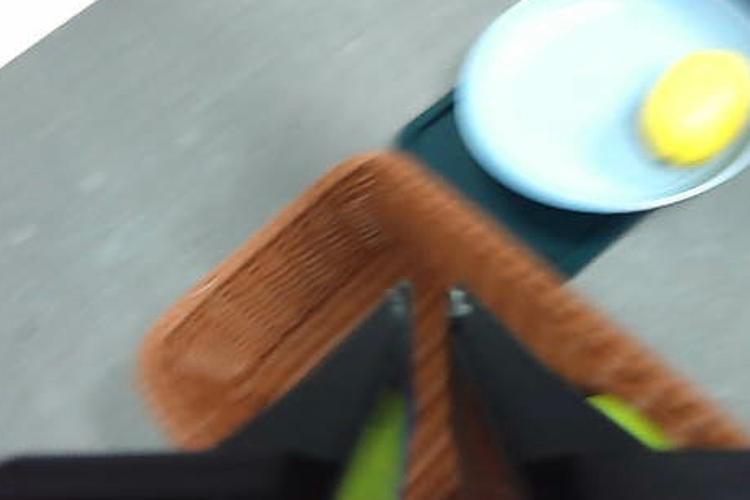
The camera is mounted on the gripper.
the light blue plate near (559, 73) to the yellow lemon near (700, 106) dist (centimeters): 11.9
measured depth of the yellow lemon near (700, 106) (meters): 0.438
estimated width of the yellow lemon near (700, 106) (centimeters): 7.8
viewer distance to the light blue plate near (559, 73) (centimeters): 53.2
